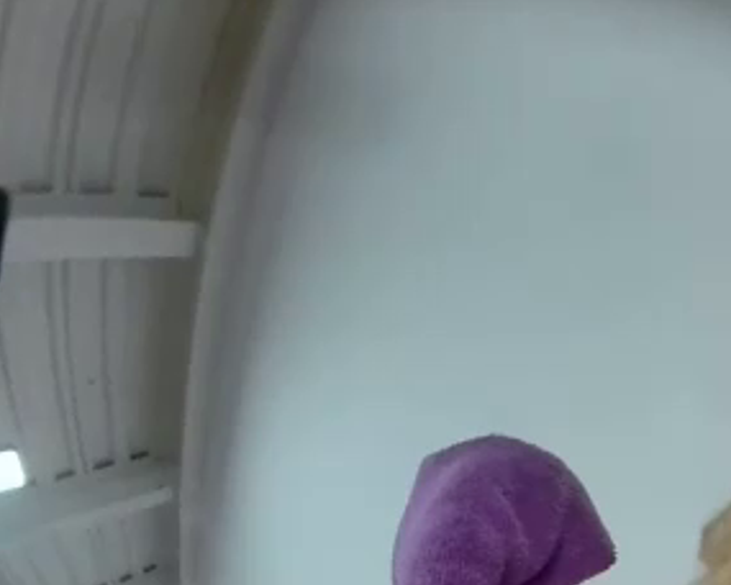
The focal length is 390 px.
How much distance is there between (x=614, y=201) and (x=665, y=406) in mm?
381

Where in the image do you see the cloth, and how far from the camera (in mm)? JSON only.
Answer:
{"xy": [475, 537], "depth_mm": 85}

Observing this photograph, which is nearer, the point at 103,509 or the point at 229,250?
the point at 229,250

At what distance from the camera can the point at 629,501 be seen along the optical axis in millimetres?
542

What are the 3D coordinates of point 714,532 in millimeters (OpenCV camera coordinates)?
(558, 352, 381)

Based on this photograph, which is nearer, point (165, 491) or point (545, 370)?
point (545, 370)

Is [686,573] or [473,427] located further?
[473,427]

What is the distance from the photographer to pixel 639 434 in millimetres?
551

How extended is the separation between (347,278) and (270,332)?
0.439 meters

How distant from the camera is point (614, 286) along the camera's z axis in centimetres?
61.8

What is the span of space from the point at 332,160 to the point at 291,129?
26.4 cm

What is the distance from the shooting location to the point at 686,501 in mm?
467

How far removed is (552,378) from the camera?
686 millimetres

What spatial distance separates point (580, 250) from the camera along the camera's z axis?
66.6 cm

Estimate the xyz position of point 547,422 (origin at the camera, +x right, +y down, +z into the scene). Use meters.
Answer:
(0.362, 0.247, 0.686)

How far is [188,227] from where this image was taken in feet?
5.073

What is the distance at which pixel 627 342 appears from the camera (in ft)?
1.940

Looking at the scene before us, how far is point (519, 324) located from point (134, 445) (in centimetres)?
239.1
